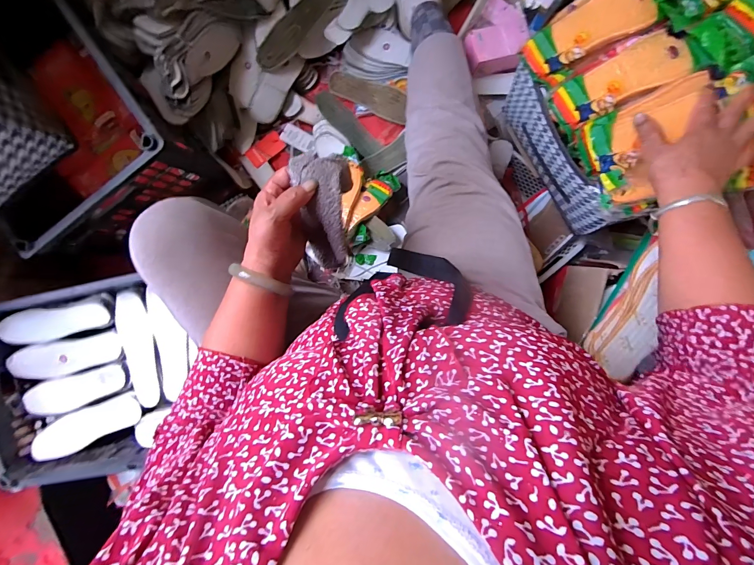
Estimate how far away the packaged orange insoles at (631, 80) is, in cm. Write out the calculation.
Edges: (550, 109), (688, 45)
Real size: about 19.5 cm
Size in the image = sqrt((688 - 550)^2 + (109 - 45)^2) = 152 px
Focal length: about 340 px
Distance from the camera = focal length * real size / size in the image = 340 * 19.5 / 152 = 43.6 cm
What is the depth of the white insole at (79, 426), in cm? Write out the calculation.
Edges: (30, 453), (139, 402)
Real size: about 25.0 cm
Size in the image = sqrt((139 - 30)^2 + (453 - 402)^2) = 120 px
Distance from the camera = focal length * real size / size in the image = 340 * 25.0 / 120 = 70.8 cm
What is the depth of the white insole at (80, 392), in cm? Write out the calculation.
Edges: (23, 405), (126, 378)
Real size: about 22.0 cm
Size in the image = sqrt((126 - 23)^2 + (405 - 378)^2) = 106 px
Distance from the camera = focal length * real size / size in the image = 340 * 22.0 / 106 = 70.6 cm
